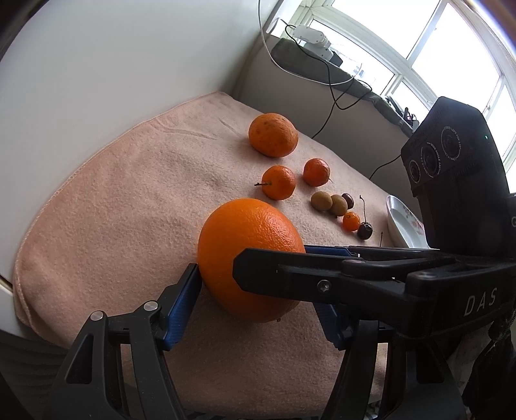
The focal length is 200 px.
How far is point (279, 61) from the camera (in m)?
0.406
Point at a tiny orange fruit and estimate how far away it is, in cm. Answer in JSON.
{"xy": [316, 172], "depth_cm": 25.9}
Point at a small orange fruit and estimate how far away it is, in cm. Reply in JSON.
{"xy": [273, 134], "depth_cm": 24.5}
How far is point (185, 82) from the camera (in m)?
0.234
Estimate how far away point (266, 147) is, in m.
0.256
